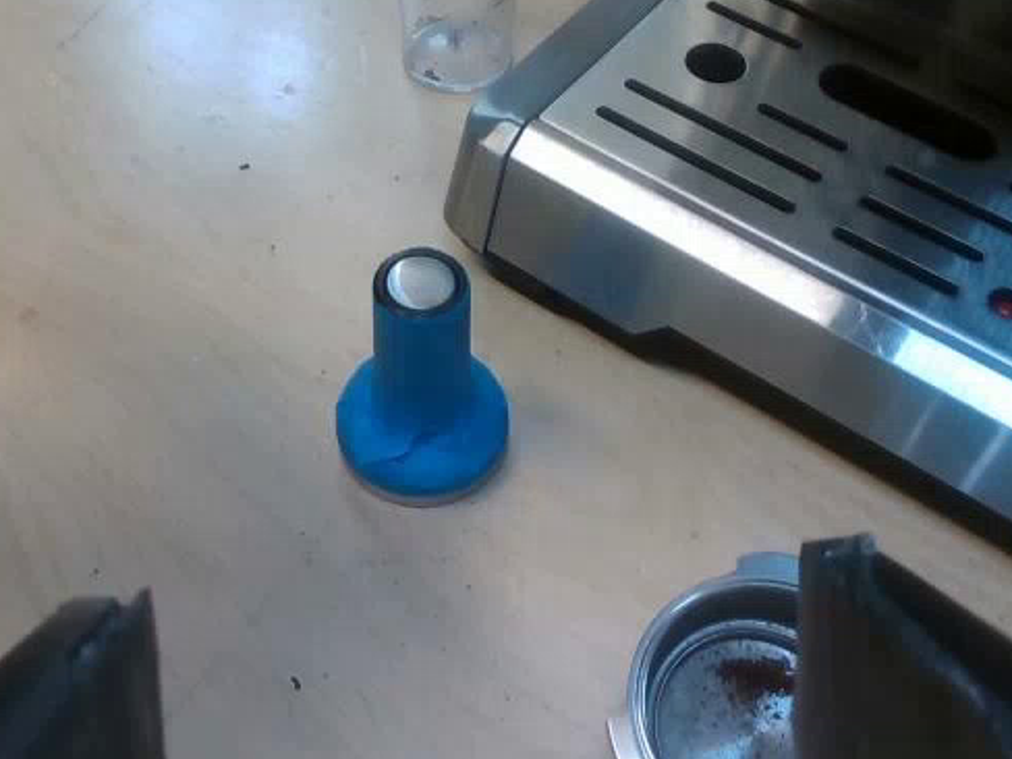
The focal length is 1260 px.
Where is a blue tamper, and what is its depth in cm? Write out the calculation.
Location: (422, 413)
Endpoints: (351, 377), (494, 377)
Size in pixels = 494 - 351 = 143 px
True size ≈ 4.2 cm
Distance = focal length * true size / size in pixels = 1260 * 4.2 / 143 = 37.0 cm
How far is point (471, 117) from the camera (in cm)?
38.7
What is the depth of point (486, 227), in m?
0.393
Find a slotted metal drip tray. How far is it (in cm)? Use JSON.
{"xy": [791, 119], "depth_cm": 38.1}
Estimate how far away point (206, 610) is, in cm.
34.5
